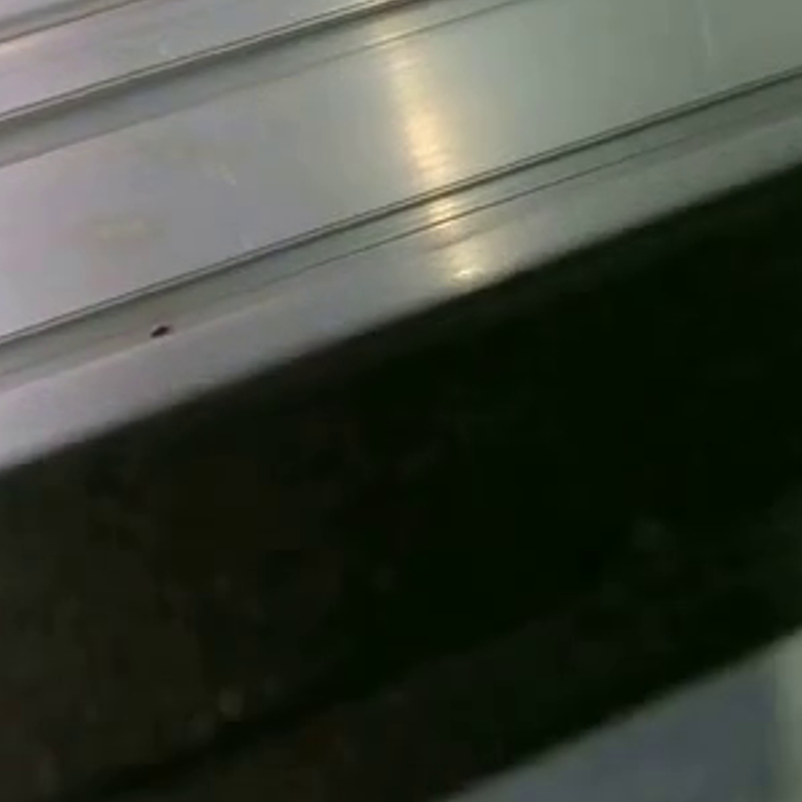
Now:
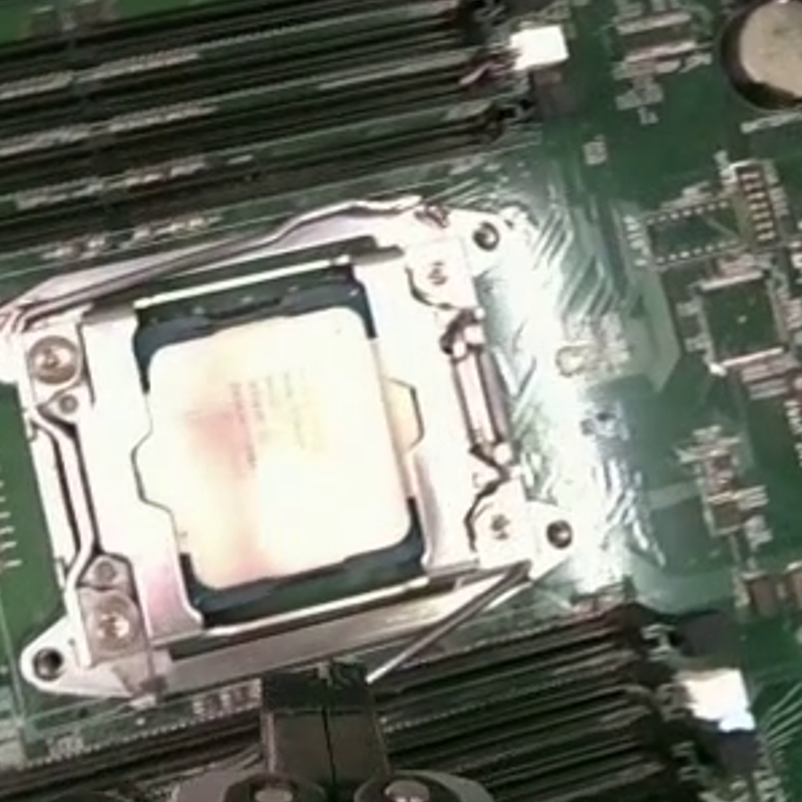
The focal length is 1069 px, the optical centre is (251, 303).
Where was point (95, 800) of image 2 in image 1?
on the gripper
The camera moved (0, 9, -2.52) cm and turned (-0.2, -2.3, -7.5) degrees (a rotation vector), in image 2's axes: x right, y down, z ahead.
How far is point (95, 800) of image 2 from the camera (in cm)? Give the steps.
In image 1: it moves with the camera, so can't triangulate
Estimated depth ≈ 10.6 cm
